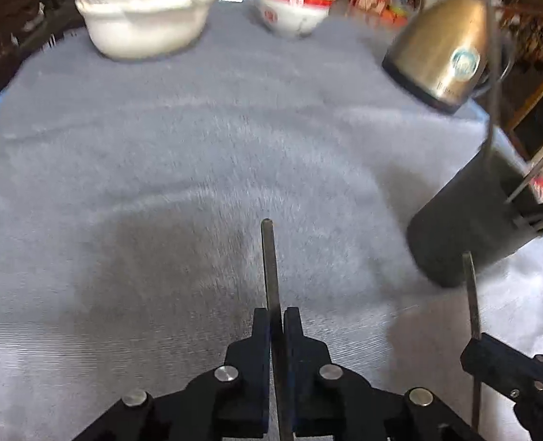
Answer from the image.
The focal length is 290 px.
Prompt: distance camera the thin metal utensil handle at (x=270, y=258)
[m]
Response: 0.152 m

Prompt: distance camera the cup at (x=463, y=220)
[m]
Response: 0.173 m

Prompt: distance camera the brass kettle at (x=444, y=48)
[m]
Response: 0.312 m

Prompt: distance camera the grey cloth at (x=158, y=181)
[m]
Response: 0.205 m

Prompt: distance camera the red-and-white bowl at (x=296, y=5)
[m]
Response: 0.334 m

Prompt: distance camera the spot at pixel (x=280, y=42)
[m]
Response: 0.379 m

